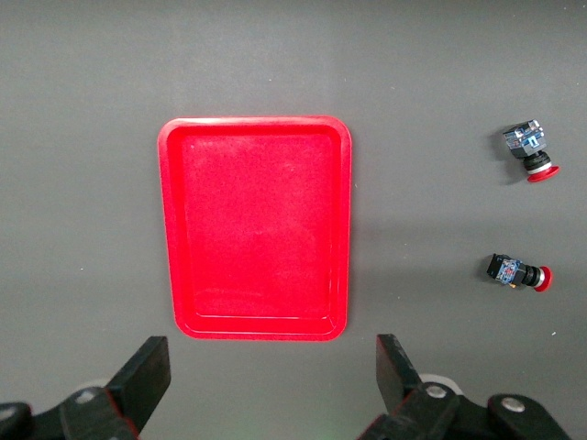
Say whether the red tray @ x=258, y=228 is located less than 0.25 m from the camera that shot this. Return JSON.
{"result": false}
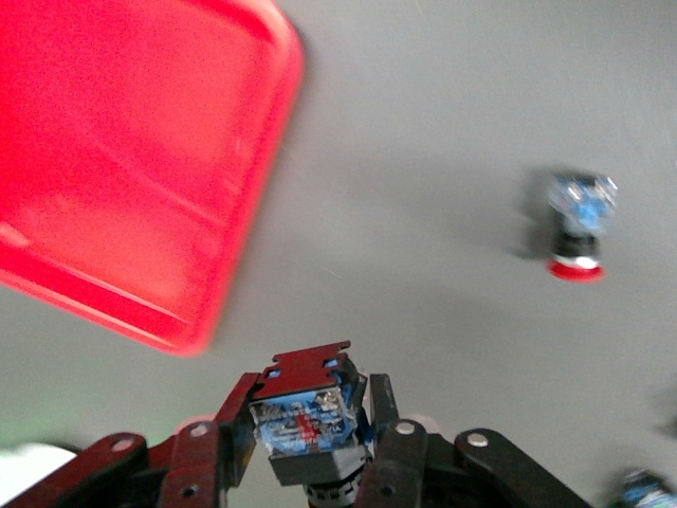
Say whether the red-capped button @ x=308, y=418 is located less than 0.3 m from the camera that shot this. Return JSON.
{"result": true}
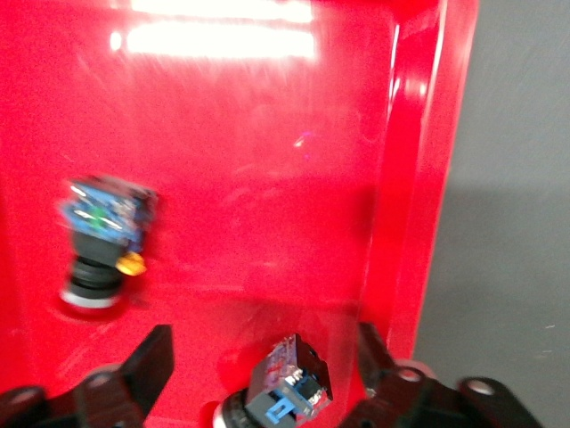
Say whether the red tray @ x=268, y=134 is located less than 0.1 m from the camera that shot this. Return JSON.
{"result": false}
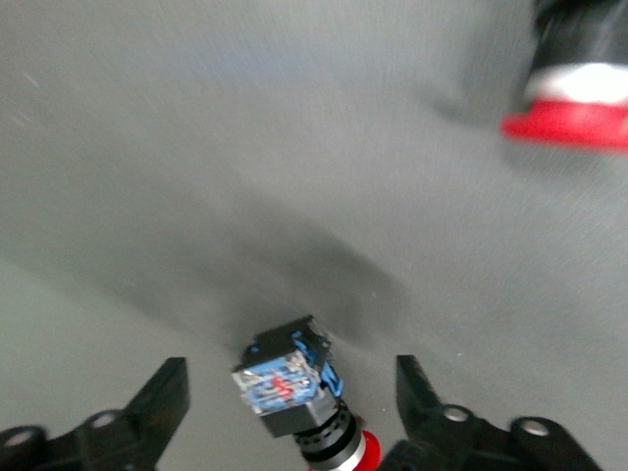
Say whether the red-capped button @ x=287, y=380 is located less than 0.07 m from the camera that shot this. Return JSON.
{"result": false}
